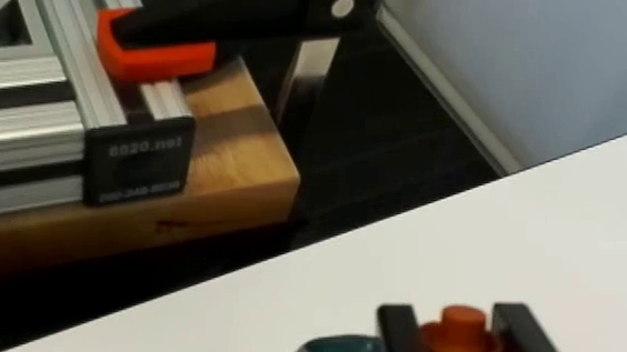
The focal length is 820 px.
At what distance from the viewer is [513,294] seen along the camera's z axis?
1.144ft

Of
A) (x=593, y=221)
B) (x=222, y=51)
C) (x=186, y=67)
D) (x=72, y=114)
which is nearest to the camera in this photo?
(x=72, y=114)

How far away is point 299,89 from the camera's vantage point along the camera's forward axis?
346mm

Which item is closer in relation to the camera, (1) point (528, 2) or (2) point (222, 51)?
(2) point (222, 51)

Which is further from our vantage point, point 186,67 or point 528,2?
point 528,2

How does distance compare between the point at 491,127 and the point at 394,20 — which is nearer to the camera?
the point at 491,127

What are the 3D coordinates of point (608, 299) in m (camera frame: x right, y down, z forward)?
(0.131, 0.055, 0.360)

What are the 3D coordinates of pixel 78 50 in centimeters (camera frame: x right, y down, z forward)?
(-8.2, -4.3, 28.8)

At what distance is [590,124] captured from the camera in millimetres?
1312

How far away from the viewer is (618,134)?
4.164 feet

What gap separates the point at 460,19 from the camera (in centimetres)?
150.2

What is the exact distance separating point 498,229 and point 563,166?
6.3 cm

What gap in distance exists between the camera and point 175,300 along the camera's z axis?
1.001 ft

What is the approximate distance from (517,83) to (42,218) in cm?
123.1

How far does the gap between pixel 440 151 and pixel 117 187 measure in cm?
126.8

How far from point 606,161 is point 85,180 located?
267 mm

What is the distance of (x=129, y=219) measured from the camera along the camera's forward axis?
0.304 m

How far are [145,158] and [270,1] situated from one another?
0.072m

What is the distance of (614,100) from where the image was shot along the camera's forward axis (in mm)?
1267

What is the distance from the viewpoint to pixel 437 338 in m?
0.161

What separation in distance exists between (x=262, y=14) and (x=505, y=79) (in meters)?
1.197

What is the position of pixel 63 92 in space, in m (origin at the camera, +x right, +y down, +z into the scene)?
(-0.083, -0.027, 0.276)

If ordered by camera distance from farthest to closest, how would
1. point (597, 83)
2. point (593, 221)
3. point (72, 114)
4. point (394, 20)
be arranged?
point (394, 20), point (597, 83), point (593, 221), point (72, 114)
